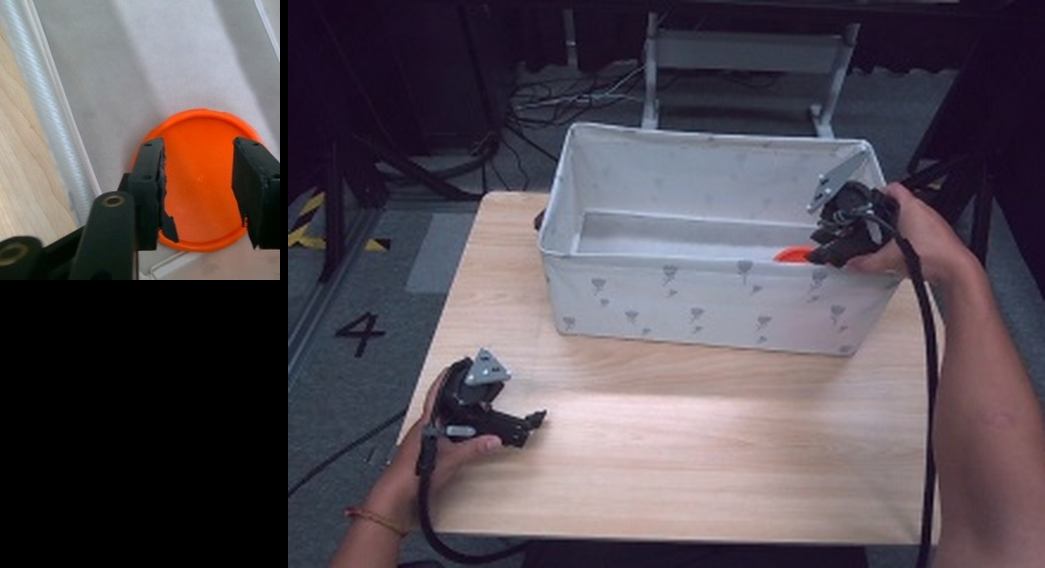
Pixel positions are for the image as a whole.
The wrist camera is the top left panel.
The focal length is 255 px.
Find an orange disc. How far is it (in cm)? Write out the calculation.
Position in the image: (196, 157)
Endpoints: (196, 108), (219, 249)
Size in pixels = sqrt((219 - 196)^2 + (249 - 108)^2) = 143 px
Physical size: about 15.0 cm
Distance from the camera = focal length * physical size / size in pixels = 255 * 15.0 / 143 = 26.7 cm
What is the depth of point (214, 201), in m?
0.274
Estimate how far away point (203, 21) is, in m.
0.309
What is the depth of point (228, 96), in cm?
30.7
